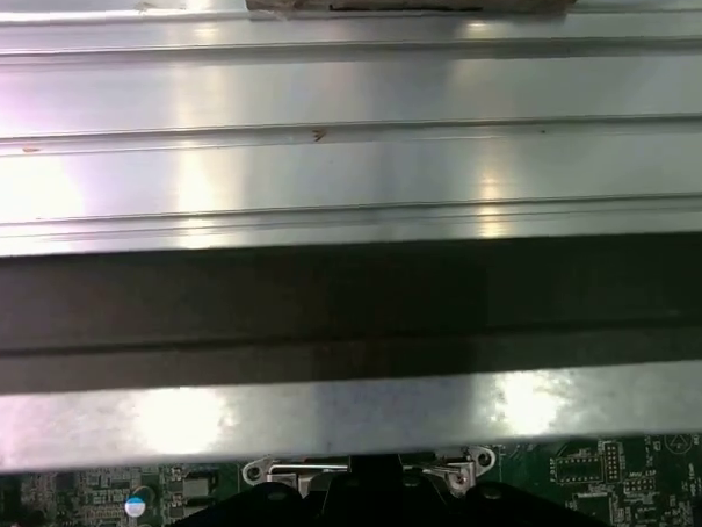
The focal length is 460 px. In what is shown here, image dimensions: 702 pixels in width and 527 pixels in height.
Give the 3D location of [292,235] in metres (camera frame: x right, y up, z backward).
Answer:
(-0.028, 0.014, -0.225)

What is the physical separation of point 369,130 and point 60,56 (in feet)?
0.501

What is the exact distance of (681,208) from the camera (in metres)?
0.236

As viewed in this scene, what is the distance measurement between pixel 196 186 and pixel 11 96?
0.097m

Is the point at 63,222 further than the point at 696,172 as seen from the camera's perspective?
No

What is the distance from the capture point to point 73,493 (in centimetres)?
18.0

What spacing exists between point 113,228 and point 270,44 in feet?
0.386

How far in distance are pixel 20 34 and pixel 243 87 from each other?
0.349 ft

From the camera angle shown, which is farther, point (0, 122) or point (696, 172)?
point (696, 172)

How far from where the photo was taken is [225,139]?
225 mm

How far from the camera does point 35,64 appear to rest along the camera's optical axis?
218mm

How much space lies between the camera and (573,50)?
23.4 centimetres

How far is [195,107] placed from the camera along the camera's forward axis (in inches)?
8.81

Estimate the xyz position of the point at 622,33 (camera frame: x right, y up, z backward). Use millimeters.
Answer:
(139, 118, -236)

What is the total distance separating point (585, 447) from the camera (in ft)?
0.630

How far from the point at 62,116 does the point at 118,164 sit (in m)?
0.035

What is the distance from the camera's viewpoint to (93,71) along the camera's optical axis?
22.0cm

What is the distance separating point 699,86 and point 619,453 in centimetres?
19.0

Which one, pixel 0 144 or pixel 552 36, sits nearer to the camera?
pixel 0 144

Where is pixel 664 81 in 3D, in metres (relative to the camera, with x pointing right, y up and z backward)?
(0.161, 0.093, -0.237)

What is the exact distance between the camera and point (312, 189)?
0.227 metres
